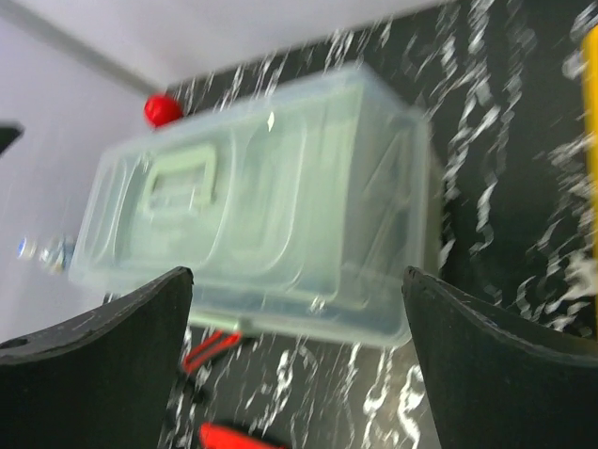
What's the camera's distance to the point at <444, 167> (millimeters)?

approximately 427 mm

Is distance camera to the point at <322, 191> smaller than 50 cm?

yes

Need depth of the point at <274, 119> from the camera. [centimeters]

approximately 31 cm

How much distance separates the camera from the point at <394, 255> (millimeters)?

approximately 297 mm

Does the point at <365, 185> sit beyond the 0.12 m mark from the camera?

yes

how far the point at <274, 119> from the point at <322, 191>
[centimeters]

approximately 9 cm

